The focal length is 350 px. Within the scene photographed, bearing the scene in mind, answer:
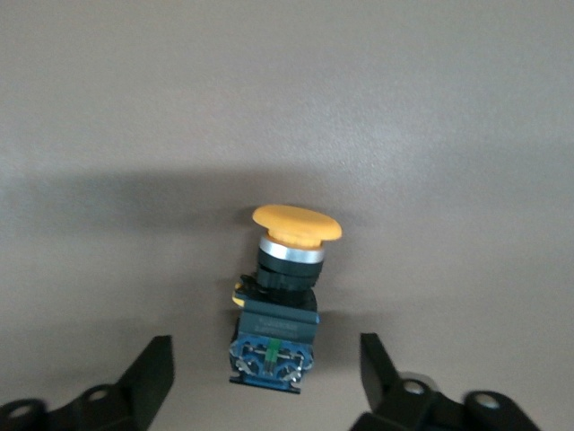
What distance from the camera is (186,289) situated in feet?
0.56

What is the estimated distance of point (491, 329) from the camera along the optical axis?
0.18 m

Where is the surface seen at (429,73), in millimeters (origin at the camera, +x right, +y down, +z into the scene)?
(65, -67, 161)

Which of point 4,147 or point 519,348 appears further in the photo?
point 519,348

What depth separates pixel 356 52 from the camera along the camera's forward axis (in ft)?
0.52

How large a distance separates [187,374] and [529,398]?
18.1 centimetres

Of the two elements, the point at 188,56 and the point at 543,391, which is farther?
the point at 543,391

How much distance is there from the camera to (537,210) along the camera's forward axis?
171 mm

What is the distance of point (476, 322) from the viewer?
178mm

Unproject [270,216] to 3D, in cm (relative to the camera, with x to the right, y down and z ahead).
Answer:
(-0.8, 0.0, 14.8)

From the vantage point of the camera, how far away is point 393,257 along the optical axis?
172 millimetres

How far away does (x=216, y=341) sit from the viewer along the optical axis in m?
0.17

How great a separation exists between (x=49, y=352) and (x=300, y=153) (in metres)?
0.16

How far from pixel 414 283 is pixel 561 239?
0.08 metres

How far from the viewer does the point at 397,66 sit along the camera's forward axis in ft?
0.53

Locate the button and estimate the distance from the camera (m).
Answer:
(280,296), 0.148 m

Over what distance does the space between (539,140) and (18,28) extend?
0.25m
